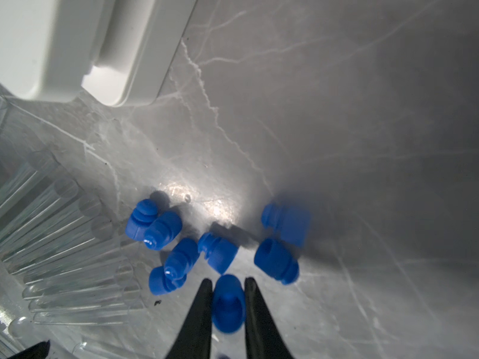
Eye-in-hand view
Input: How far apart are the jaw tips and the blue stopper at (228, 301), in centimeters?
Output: 1.0cm
